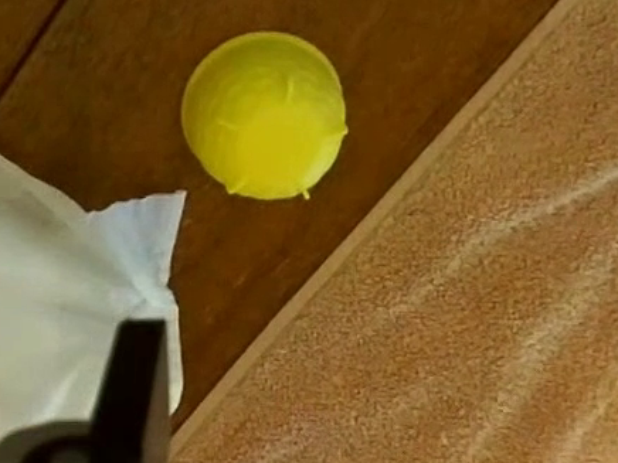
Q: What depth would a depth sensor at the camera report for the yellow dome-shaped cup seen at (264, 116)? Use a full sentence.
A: In this image, the depth of the yellow dome-shaped cup seen at (264, 116) is roughly 34.5 cm.
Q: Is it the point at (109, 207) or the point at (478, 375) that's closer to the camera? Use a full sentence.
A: Of the point at (478, 375) and the point at (109, 207), the one nearer the lens is the point at (109, 207).
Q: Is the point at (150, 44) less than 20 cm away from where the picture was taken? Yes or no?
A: No
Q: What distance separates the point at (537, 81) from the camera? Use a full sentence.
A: The camera is separated from the point at (537, 81) by 39.1 cm.
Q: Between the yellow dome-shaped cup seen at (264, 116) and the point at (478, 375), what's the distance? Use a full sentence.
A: The point at (478, 375) lies at a distance from the yellow dome-shaped cup seen at (264, 116) of about 17.2 cm.
